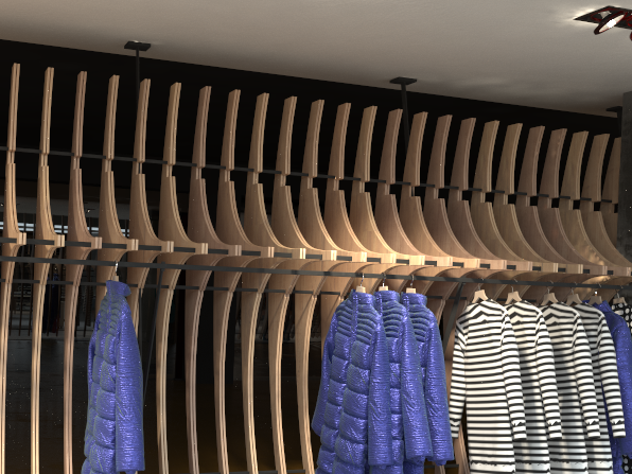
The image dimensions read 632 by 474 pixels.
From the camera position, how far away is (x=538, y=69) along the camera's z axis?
19.9 ft

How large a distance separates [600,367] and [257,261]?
2123mm

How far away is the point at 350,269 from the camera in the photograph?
226 inches

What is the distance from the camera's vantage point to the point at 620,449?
18.4ft

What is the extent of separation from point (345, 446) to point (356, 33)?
2.30 metres

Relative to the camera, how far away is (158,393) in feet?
18.1

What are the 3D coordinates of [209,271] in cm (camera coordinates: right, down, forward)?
(-61, 20, 539)

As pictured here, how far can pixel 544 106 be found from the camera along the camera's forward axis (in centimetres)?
724

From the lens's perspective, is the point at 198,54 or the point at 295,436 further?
the point at 295,436

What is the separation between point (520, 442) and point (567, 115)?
364cm

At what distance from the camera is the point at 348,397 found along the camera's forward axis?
5183 millimetres

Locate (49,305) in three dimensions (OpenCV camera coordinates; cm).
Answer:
(-341, 88, 1187)

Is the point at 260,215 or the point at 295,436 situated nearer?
the point at 260,215

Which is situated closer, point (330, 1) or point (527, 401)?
point (330, 1)

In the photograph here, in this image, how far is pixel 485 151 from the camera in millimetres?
6472

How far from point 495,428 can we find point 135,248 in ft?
7.50

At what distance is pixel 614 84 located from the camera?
6.40m

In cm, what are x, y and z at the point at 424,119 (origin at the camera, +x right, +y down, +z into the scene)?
(70, -76, 618)

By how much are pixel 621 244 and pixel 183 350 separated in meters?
7.24

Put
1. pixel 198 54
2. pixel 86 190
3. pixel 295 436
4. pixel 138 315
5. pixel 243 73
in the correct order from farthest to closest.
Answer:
pixel 86 190
pixel 295 436
pixel 243 73
pixel 198 54
pixel 138 315

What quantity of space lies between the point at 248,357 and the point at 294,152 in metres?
5.70

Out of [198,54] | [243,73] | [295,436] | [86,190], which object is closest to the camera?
[198,54]

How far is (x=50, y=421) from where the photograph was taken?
336 inches
